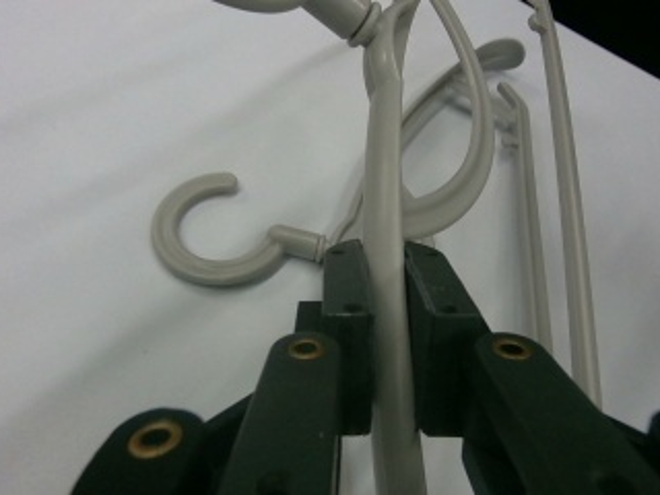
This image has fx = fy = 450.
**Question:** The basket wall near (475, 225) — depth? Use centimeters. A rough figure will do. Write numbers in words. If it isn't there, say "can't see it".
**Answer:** can't see it

